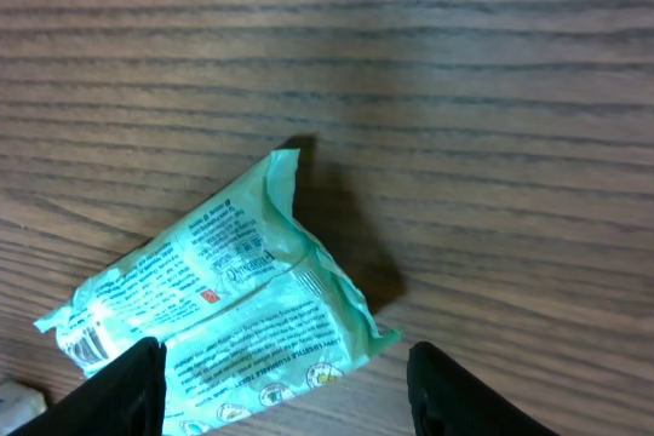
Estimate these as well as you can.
What lateral correction lines the TCP up with the green packet, in meters? -> Close to 0.020 m left.
My fingers vs the small barcode near column 86, row 350: how far apart, left to right, in meters? -> Around 0.076 m left.
Depth reading at the small barcode near column 86, row 350, in meters? -> Depth: 0.142 m.
How far must I push the gripper forward so the fingertips line up with the green packet, in meters? -> 0.032 m or so.
